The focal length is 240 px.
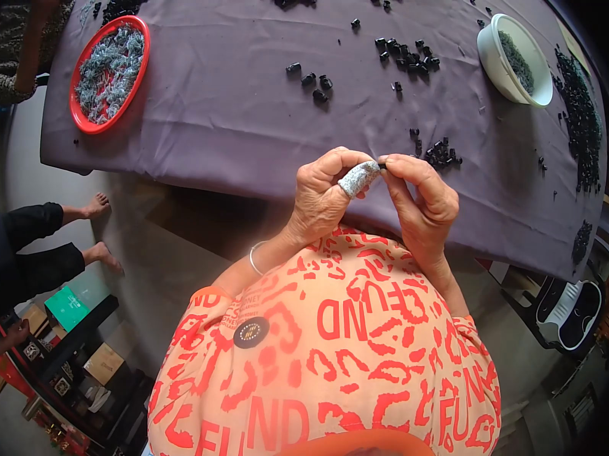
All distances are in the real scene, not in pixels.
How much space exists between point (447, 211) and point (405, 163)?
5.9cm

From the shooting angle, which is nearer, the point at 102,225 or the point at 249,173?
the point at 249,173

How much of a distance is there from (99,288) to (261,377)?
196.3cm

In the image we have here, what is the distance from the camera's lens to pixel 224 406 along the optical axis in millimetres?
137

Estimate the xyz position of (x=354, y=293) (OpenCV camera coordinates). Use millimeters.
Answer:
(49, 63, 220)

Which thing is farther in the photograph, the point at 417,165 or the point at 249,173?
the point at 249,173

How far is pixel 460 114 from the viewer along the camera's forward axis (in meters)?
0.27

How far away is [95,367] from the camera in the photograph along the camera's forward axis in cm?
99.9

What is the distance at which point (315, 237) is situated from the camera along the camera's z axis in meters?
0.26

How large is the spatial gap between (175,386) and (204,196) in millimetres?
530

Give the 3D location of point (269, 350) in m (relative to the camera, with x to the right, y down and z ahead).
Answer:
(-0.027, 0.099, 0.170)

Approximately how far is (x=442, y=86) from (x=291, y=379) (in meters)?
0.41

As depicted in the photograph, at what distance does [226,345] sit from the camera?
0.20m

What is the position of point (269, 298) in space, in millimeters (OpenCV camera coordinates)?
(-32, 66, 208)

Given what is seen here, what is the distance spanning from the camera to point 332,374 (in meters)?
0.15

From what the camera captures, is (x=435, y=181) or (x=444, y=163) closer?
(x=435, y=181)

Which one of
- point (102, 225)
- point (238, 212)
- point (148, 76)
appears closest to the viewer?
point (148, 76)

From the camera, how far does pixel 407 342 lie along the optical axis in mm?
172

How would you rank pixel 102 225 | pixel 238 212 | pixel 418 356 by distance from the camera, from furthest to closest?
1. pixel 102 225
2. pixel 238 212
3. pixel 418 356

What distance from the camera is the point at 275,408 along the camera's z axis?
0.13 meters

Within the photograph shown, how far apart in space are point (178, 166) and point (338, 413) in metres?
0.37

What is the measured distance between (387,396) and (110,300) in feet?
5.05

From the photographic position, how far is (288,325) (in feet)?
0.62
